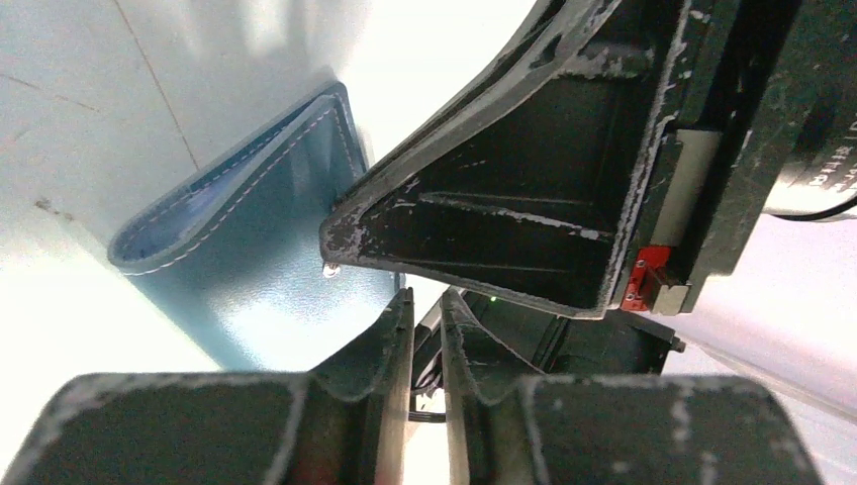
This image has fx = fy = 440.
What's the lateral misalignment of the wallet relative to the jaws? left 5.2 centimeters
